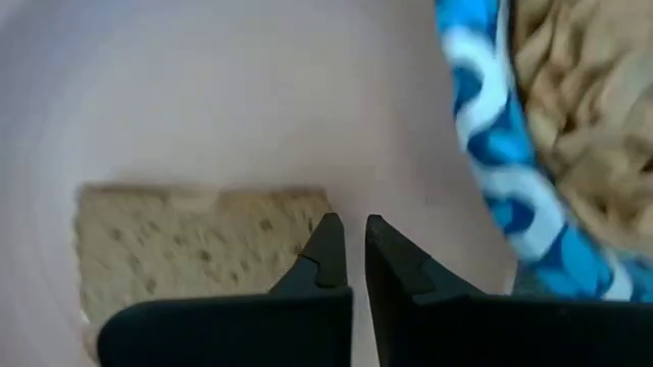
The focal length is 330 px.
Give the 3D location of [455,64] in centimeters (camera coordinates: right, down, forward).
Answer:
(3.5, -3.2, 8.9)

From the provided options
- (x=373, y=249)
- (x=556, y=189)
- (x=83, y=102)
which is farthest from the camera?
(x=83, y=102)

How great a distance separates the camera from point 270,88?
0.413ft

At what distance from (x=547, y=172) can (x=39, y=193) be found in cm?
18.7

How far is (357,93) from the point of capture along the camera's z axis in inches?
4.84

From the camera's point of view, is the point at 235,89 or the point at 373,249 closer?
the point at 373,249

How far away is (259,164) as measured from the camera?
0.131m

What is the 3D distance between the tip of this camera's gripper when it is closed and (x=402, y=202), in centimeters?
3.1

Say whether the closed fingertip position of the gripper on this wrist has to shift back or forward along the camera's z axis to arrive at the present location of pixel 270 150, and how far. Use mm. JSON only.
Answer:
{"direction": "forward", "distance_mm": 21}

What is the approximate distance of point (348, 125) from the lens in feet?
0.417

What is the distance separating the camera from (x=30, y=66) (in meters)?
0.116

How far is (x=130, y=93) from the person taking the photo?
0.127 metres

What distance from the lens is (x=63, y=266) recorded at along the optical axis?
13.3 cm

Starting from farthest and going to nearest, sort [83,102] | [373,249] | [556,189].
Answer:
[83,102]
[556,189]
[373,249]

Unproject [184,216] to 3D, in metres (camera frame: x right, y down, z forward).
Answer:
(-0.056, 0.014, 0.130)

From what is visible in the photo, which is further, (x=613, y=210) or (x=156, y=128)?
(x=156, y=128)

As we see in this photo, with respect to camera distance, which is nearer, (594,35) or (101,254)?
(594,35)

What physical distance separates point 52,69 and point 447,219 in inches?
6.16

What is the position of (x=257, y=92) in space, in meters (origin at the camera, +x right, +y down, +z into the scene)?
(-0.026, -0.035, 0.127)

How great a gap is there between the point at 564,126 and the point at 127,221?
159mm

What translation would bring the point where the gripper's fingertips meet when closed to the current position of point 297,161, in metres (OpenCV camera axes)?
(-0.022, -0.027, 0.021)

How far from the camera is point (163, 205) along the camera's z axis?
0.131m

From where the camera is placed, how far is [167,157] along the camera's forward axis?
0.430 ft

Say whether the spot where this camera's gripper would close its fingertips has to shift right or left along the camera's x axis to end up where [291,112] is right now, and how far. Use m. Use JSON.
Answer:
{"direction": "left", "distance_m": 0.024}

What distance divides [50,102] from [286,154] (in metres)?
0.090

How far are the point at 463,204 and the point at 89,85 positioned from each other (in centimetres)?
14.9

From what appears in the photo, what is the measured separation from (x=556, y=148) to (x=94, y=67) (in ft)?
0.532
